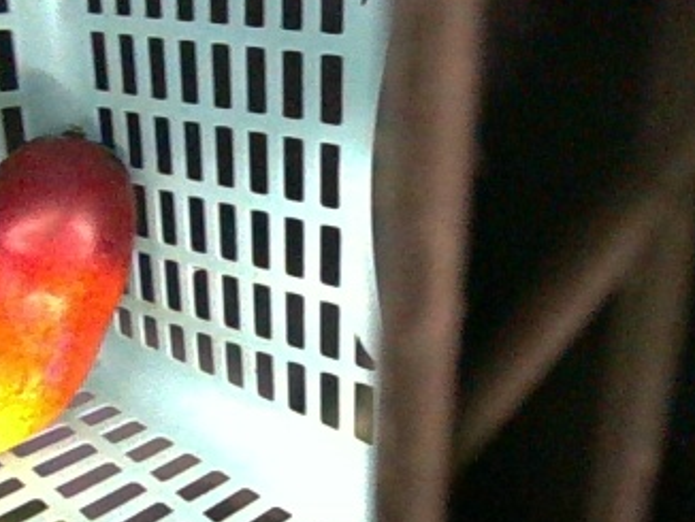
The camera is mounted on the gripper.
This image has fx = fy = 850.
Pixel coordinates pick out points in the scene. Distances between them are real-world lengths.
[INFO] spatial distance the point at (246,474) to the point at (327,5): 16.1 centimeters
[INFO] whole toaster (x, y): no whole toaster in view
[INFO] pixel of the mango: (30,292)
